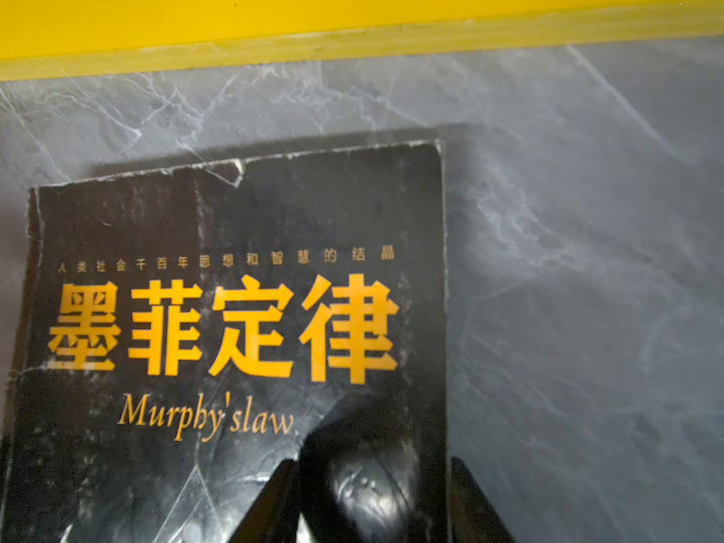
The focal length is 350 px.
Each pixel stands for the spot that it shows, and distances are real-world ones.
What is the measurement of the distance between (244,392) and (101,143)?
0.122 meters

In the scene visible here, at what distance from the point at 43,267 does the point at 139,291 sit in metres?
0.042

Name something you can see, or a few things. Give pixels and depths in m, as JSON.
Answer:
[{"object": "black book", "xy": [226, 352], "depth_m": 0.103}]

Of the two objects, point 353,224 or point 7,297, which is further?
point 7,297

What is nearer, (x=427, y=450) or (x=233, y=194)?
(x=427, y=450)

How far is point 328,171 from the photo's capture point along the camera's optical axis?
0.103 meters

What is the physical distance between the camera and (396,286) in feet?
0.305

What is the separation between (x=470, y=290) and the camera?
4.07 inches

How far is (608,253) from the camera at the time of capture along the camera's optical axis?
0.095 metres

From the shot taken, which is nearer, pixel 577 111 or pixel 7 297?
pixel 577 111

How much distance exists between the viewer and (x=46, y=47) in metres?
0.147

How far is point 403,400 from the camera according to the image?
0.088 meters

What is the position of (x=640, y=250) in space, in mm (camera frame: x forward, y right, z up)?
(93, 75, 5)

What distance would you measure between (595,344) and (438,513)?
0.058 meters

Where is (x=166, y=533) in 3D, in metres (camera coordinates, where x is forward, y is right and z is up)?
(0.100, -0.055, -0.070)

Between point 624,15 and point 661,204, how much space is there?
1.89 inches

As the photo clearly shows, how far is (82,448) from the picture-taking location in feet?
0.362

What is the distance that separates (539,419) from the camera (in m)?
0.094
